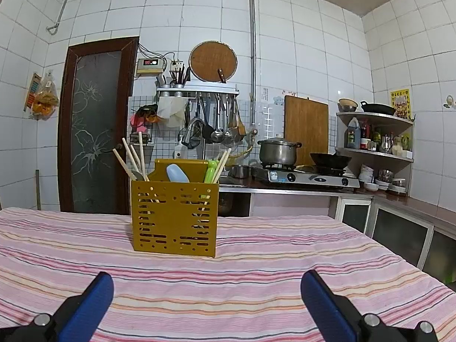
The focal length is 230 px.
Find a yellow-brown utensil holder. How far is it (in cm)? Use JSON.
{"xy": [175, 216], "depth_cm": 38.9}
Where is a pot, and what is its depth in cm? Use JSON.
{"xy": [276, 151], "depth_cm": 133.2}
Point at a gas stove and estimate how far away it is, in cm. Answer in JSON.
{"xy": [267, 174], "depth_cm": 126.0}
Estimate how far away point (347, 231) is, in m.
0.489
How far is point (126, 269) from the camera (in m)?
0.331
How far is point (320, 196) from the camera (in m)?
1.285
